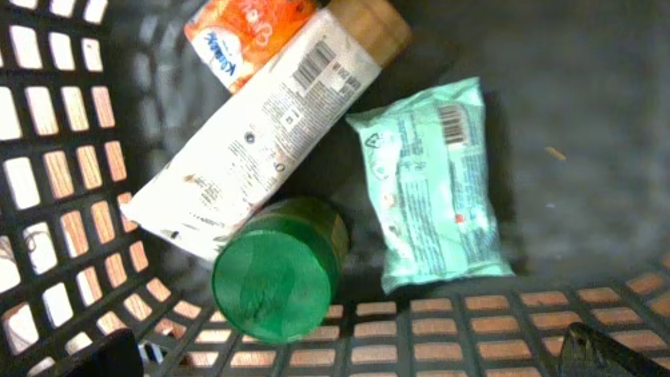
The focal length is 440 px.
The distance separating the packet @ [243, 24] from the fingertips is 0.22 metres.
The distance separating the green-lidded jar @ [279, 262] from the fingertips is 0.14 metres.
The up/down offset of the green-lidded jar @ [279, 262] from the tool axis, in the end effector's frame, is 0.06 metres down.
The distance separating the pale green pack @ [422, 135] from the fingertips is 0.18 metres.
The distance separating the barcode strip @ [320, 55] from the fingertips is 0.18 metres.
